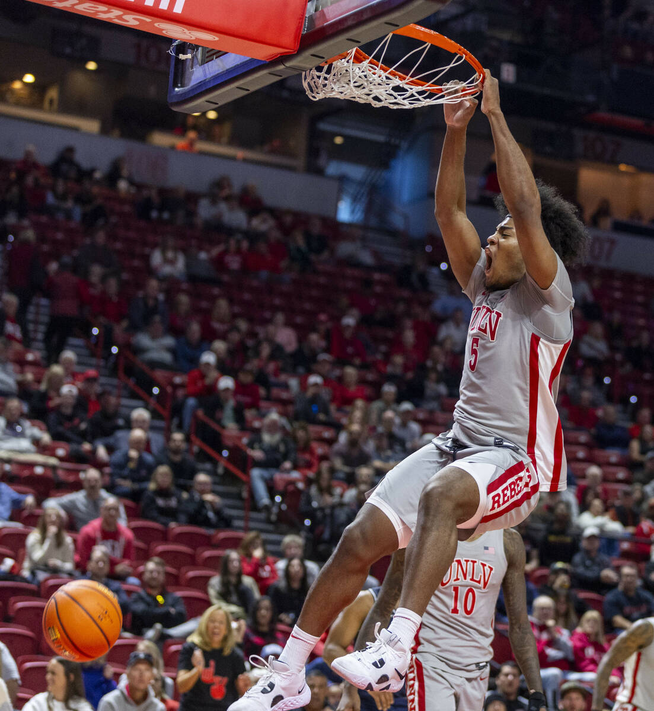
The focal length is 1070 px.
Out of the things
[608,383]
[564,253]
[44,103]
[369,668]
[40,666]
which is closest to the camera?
[369,668]

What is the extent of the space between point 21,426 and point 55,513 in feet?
7.39

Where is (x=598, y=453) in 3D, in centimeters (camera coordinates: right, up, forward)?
(401, -145, 1577)

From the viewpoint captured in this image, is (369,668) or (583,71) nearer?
(369,668)

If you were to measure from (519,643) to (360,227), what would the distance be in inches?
693

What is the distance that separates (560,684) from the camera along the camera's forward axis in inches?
367

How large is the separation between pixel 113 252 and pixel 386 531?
12.0 meters

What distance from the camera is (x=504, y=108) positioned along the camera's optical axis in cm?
2228

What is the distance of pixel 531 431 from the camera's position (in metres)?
4.06

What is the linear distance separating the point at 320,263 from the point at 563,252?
14.8 metres

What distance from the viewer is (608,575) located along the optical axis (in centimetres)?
1166

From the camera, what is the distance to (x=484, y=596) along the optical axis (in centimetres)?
509

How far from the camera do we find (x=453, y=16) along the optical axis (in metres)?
20.1

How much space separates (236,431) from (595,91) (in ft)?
40.6

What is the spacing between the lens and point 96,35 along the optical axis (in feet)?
71.0

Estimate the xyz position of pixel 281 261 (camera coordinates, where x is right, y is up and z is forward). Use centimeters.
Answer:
(-77, 160, 1816)

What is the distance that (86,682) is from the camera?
7.78m

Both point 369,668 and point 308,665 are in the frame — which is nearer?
point 369,668

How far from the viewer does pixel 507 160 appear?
382cm

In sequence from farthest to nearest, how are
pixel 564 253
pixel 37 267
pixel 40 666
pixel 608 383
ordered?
pixel 608 383 > pixel 37 267 > pixel 40 666 > pixel 564 253

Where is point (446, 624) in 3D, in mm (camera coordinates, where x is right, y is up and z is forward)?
(563, -1263, 5016)

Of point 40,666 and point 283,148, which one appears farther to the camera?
point 283,148

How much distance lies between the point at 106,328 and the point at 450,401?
17.0 ft
